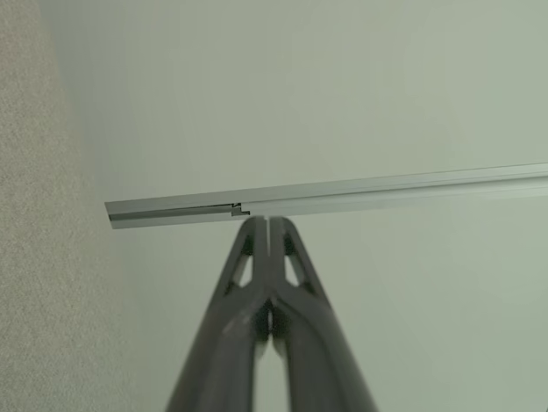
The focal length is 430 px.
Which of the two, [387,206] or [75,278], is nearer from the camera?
[75,278]

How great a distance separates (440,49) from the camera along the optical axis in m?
0.660

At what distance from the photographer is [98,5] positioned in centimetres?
58.7

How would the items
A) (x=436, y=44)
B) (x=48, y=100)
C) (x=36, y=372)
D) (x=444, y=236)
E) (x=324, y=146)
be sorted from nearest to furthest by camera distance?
(x=36, y=372)
(x=48, y=100)
(x=436, y=44)
(x=324, y=146)
(x=444, y=236)

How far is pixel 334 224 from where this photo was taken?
829 millimetres

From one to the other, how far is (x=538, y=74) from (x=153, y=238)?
0.724 meters

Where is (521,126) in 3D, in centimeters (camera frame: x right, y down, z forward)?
(43.3, -13.9, 73.9)

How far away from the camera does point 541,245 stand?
89.2 centimetres

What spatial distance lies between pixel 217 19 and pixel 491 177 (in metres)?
0.561

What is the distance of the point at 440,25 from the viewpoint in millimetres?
639

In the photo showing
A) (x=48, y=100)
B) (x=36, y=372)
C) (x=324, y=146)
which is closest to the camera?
(x=36, y=372)

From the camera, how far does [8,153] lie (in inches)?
10.65

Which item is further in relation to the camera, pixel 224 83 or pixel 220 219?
pixel 220 219

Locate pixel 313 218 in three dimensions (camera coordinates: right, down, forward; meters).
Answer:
(0.076, 0.023, 0.818)

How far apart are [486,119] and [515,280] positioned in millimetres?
413

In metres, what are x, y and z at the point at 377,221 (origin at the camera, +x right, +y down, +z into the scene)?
(0.203, 0.031, 0.837)

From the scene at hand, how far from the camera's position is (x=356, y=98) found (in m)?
0.694

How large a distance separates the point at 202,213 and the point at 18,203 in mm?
518

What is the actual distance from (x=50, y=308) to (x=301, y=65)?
19.74 inches

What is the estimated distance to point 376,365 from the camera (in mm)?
1039

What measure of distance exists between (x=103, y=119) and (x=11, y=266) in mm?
462

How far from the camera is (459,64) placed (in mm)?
675

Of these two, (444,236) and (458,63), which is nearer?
(458,63)
